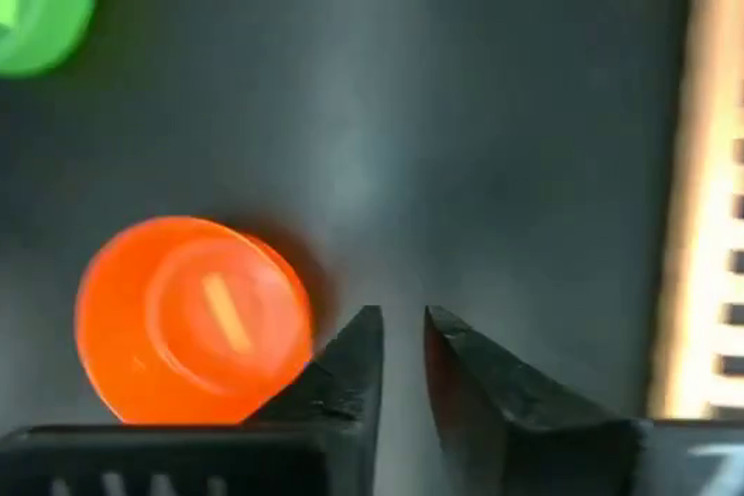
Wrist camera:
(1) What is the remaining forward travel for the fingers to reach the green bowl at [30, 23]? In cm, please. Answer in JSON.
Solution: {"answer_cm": 15.3}
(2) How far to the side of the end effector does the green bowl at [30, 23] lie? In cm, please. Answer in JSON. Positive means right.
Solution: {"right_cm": -17.6}
